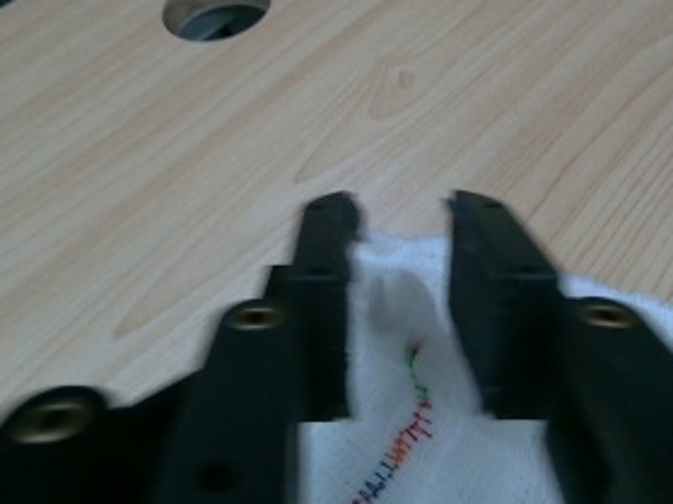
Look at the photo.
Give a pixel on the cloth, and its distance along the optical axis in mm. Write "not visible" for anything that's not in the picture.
column 420, row 469, 119 mm

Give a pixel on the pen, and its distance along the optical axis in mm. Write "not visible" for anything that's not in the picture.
not visible

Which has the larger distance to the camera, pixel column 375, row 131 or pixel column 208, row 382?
pixel column 375, row 131

